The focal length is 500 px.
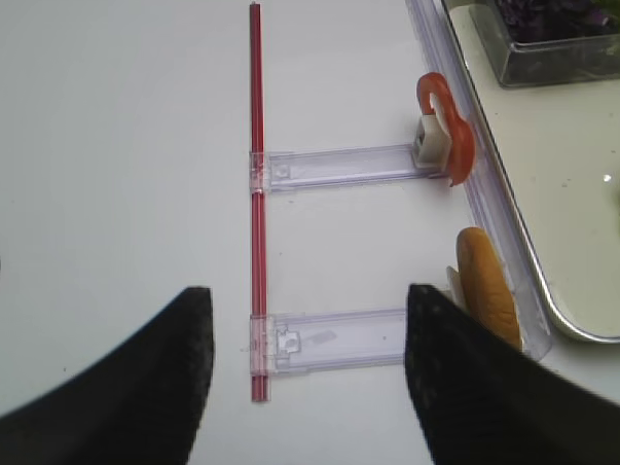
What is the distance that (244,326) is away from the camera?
1.129ft

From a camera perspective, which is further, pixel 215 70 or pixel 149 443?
pixel 215 70

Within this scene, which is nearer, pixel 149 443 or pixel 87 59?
pixel 149 443

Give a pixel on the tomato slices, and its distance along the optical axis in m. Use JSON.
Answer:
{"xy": [462, 154], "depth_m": 0.346}

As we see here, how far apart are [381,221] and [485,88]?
16.7 centimetres

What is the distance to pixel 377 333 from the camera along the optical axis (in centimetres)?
33.7

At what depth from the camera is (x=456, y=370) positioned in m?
0.089

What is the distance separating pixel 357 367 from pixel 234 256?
0.118m

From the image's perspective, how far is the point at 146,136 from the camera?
43.4 centimetres

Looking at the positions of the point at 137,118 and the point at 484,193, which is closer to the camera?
the point at 484,193

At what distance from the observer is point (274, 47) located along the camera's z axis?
48.2 centimetres

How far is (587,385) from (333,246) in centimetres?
18.0

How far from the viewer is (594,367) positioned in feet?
1.045

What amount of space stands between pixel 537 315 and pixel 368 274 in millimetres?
111

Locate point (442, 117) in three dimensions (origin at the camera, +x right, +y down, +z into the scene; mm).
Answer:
(95, -82, 359)

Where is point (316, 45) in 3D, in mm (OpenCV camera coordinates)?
(6, -181, 481)

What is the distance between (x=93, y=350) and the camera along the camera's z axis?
341mm

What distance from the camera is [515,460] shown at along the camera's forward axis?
66 mm
